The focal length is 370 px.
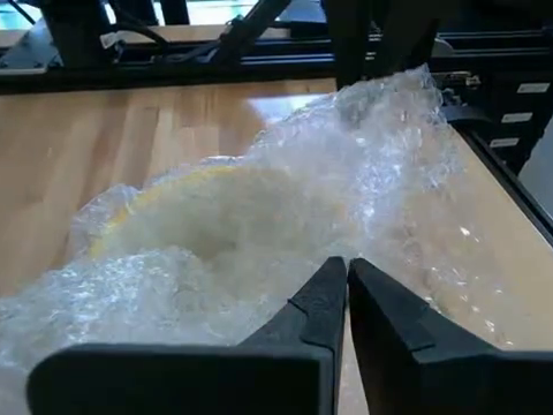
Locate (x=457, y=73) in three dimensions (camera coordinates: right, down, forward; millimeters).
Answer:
(203, -151, 400)

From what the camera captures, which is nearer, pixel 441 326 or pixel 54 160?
pixel 441 326

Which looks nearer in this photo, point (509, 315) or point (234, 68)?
point (509, 315)

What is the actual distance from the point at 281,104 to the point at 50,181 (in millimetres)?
218

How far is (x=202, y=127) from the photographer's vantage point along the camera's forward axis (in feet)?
1.20

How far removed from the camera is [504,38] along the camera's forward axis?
1.330 ft

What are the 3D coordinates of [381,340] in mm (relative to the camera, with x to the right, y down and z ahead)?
(20, 26, 70)

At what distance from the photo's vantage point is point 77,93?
0.42 metres

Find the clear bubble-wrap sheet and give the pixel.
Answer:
[286,219]

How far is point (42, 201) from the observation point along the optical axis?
0.30m

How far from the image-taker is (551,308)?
0.703ft

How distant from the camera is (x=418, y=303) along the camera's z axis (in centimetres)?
7.3

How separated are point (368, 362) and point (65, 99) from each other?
43.1 cm

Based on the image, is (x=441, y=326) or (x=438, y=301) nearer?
(x=441, y=326)

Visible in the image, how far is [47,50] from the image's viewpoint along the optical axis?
432mm

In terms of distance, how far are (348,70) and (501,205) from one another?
17.3 cm

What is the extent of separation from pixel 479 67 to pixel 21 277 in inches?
18.29

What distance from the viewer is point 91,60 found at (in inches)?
16.15
